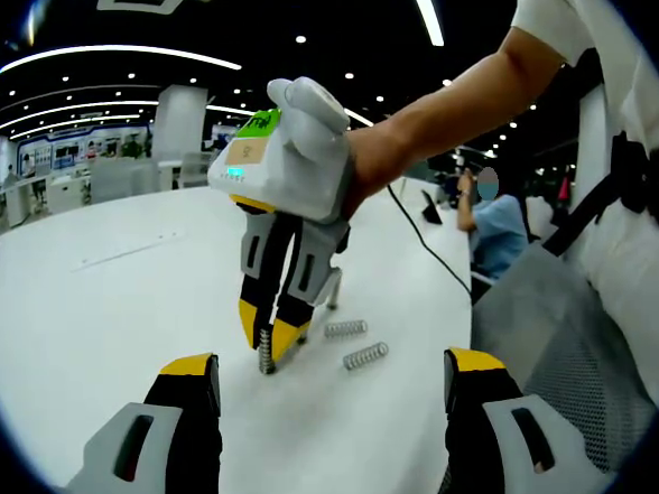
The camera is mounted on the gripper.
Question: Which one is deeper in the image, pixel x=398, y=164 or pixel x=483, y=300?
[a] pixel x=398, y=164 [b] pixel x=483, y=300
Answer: b

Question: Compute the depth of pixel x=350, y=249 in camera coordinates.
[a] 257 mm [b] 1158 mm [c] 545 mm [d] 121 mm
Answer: c

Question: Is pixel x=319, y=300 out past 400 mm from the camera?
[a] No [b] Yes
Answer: a

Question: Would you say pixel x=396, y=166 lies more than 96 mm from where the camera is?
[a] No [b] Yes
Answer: b

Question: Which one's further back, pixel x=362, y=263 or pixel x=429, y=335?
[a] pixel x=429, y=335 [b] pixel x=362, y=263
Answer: b

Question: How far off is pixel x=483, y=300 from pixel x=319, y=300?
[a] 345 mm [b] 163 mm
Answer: a

